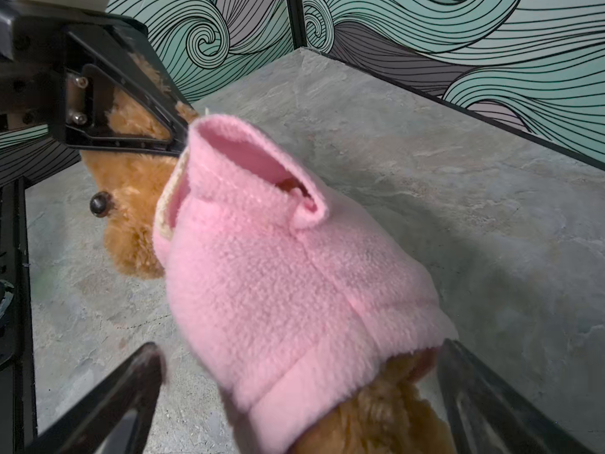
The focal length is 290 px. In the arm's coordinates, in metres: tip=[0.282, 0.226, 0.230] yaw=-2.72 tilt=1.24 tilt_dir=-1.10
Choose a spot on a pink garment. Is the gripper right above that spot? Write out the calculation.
Pink garment: pixel (301, 298)
Spot straight below the gripper: (294, 358)
Offset right in the image ≈ 0.005 m
Offset up in the image ≈ 0.008 m
Image right, in the arm's axes = (cos(yaw), sin(yaw)) = (cos(-2.72), sin(-2.72)) = (-0.912, -0.409)
Image up, in the arm's axes = (-sin(yaw), cos(yaw)) = (0.409, -0.912)
Move = offset right × image right + offset up × image up = 0.005 × (-0.912, -0.409) + 0.008 × (0.409, -0.912) = (-0.001, -0.009) m
Target = tip + move = (0.282, 0.226) + (-0.001, -0.009) = (0.281, 0.217) m
Length of the move = √((-0.001)² + (-0.009)²) = 0.009 m
Lined up (within 0.02 m)? 0.009 < 0.02, so yes
